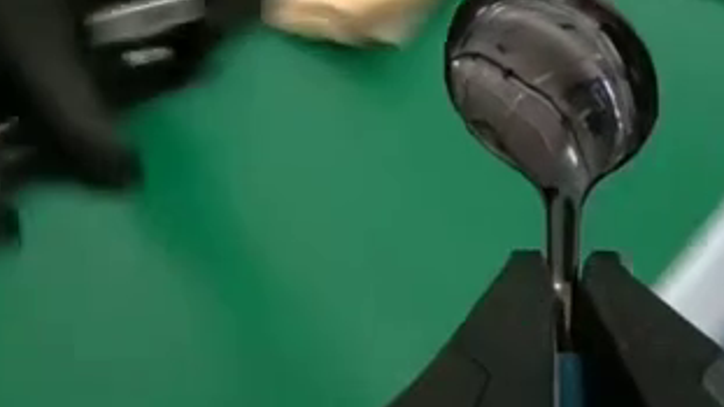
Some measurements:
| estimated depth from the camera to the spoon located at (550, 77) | 10.2 centimetres |
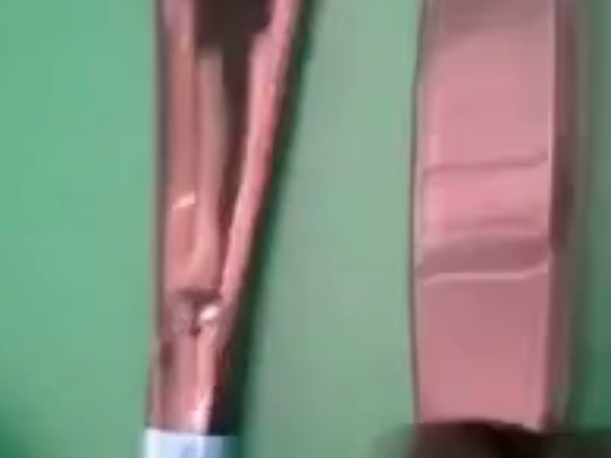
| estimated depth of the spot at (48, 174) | 9.7 centimetres |
